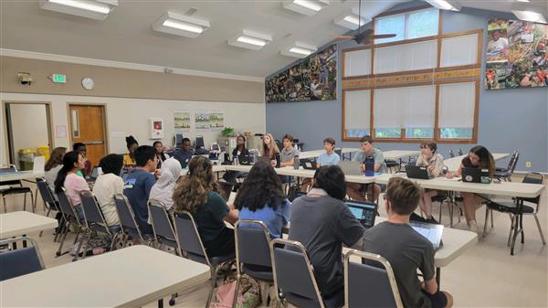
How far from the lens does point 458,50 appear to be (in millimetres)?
9344

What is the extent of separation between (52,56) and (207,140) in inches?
190

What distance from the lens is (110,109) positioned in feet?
29.9

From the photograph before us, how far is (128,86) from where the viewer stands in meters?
9.42

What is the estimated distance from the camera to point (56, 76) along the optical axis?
26.6 ft

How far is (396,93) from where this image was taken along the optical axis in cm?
1044

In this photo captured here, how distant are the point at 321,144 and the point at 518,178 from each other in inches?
223

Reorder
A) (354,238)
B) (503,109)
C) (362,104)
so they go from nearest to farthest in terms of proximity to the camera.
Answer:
(354,238) → (503,109) → (362,104)

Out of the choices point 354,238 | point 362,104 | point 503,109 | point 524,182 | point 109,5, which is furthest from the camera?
point 362,104

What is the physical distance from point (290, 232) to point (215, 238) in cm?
83

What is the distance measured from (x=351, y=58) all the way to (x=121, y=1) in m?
6.95

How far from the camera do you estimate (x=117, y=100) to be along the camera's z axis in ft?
30.4

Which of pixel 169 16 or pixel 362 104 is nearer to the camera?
pixel 169 16

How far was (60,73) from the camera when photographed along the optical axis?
8195mm

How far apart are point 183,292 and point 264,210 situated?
123cm

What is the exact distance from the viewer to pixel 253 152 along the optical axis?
743cm

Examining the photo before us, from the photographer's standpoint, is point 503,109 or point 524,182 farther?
point 503,109

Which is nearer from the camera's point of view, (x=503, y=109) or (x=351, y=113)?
(x=503, y=109)

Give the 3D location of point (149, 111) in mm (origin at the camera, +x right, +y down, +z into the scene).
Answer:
(-3485, -1174, 9914)

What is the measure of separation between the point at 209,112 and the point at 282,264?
987cm

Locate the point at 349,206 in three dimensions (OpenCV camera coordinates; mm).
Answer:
(541, 374, 2545)

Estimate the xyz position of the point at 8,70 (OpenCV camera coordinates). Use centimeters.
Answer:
(-556, -174, 743)

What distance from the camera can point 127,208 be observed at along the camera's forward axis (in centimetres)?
342
